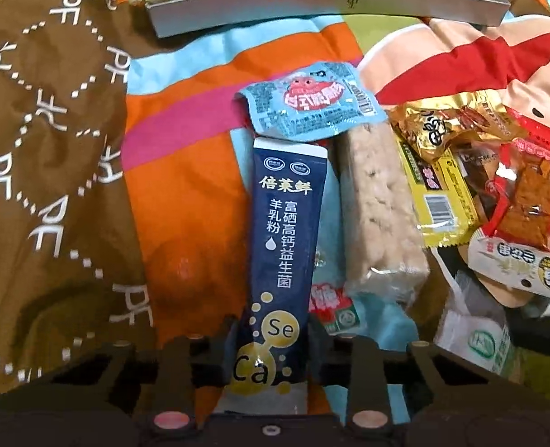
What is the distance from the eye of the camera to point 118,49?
0.236 m

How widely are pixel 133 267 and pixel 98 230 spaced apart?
0.030m

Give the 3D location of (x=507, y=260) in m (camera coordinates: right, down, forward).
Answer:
(0.140, 0.021, 0.168)

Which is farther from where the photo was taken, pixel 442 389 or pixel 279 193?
pixel 279 193

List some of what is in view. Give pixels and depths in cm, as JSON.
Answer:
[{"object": "yellow wrapper", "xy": [437, 197], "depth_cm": 20.3}, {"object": "shallow grey box lid", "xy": [313, 9], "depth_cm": 24.6}, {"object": "light blue sachet", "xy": [310, 104], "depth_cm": 21.0}, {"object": "pale rice-crisp bar", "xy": [381, 219], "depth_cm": 17.1}, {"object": "dark blue milk-powder stick", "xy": [288, 246], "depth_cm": 15.6}, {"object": "gold foil pack", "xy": [444, 122], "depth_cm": 21.8}]

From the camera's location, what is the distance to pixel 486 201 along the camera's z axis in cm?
20.5

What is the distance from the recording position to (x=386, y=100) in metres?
0.252

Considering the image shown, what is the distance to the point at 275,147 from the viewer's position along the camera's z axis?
0.179 meters

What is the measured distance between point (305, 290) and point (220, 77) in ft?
0.587

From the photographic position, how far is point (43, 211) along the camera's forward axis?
0.157 meters

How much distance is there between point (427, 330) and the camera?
0.154m

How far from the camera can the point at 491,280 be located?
0.540 feet

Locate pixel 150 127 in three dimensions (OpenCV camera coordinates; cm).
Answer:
(-8.6, -6.8, 21.9)

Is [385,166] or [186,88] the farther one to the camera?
[186,88]

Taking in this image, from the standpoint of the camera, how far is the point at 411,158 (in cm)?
22.3

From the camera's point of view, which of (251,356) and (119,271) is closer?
(251,356)

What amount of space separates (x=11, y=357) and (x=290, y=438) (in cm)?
15.8

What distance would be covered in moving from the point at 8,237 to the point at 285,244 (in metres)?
0.160
